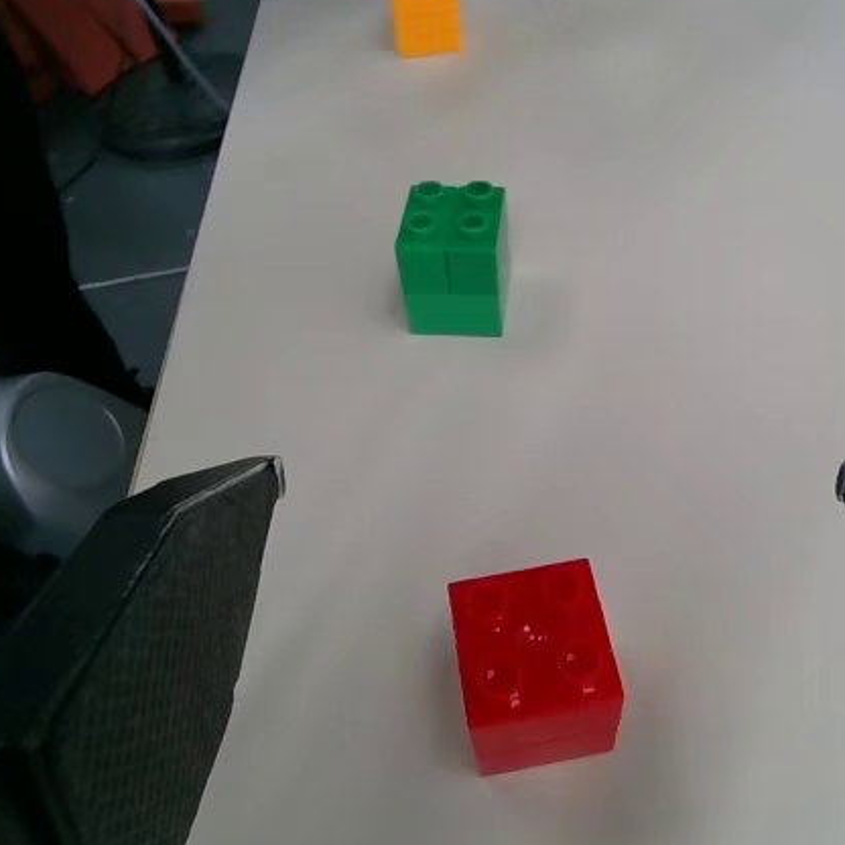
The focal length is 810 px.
[request] What's the distance to the red cube at (533, 665) from the camera position (metres)?
[reply] 0.156
[request] Check whether the green cube at (449, 258) measures more than 0.06 m from side to side.
[reply] Nope
[request] Along whichever side is longest, how long is the green cube at (449, 258) (metres)?
[reply] 0.046
